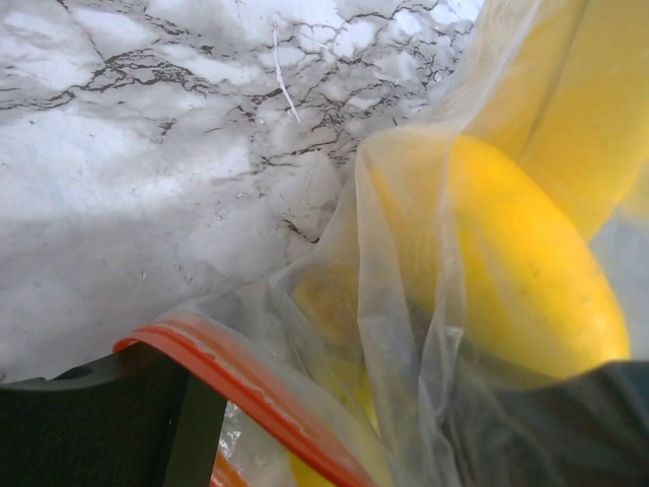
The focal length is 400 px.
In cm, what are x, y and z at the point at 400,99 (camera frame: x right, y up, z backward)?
(4.0, 8.3, -22.1)

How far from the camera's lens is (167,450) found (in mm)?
81

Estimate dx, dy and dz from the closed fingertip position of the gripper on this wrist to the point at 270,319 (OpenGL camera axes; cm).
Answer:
(-1.7, -1.1, -1.8)

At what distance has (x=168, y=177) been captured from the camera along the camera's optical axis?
0.143 metres

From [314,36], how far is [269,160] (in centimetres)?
6.7

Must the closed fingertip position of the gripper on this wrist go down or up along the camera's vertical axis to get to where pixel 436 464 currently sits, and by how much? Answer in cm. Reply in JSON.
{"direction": "down", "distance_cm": 2.4}

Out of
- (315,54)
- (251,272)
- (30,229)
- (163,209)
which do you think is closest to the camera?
(30,229)

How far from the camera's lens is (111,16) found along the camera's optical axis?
0.433ft

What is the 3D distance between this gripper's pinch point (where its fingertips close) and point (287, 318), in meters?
0.025

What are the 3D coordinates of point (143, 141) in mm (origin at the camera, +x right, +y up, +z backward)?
(-64, 37, -138)

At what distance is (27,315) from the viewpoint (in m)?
0.117

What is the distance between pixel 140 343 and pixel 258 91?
11.6 cm

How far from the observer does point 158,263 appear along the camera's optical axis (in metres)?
0.140

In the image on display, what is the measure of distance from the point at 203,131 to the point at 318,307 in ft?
0.282

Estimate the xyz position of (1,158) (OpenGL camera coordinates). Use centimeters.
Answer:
(-9.5, 2.6, -11.4)

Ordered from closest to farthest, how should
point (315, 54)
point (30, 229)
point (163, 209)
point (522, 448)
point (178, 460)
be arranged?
1. point (522, 448)
2. point (178, 460)
3. point (30, 229)
4. point (163, 209)
5. point (315, 54)

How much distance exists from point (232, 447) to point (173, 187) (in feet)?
0.340

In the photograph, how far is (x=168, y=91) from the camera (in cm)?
14.3

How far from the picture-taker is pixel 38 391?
45mm

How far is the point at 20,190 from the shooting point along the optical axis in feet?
0.382

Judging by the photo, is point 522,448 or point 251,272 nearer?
point 522,448

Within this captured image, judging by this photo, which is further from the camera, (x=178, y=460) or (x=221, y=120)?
(x=221, y=120)

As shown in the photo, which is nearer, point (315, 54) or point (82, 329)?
point (82, 329)

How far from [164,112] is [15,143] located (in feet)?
0.152

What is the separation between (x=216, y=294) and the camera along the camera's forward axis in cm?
13.7

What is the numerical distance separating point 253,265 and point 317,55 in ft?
0.340

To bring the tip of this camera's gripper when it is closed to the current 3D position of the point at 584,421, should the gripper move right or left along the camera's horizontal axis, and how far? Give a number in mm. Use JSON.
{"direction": "right", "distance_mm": 32}
